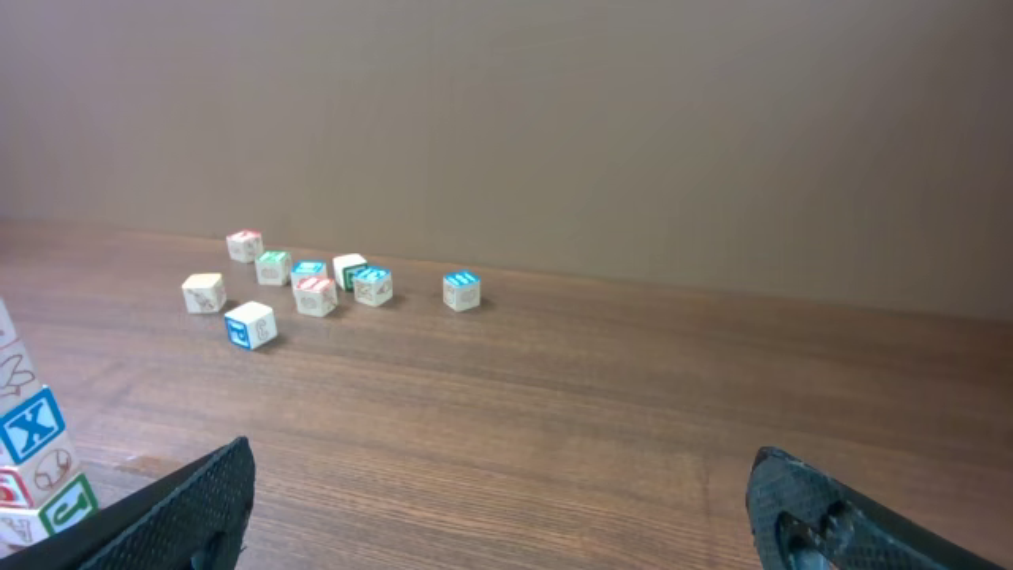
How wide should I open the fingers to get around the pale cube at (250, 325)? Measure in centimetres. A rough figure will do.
4
